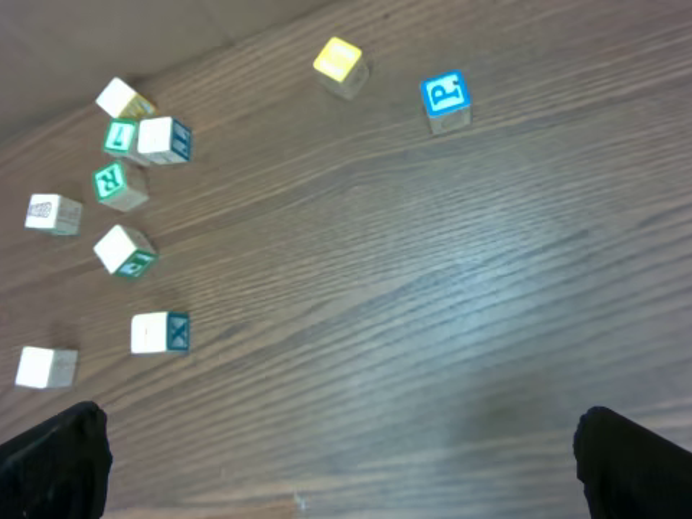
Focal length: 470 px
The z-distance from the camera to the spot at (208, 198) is 408 mm.
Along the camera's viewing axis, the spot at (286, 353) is 361 mm out.
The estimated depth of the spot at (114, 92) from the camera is 420 mm.
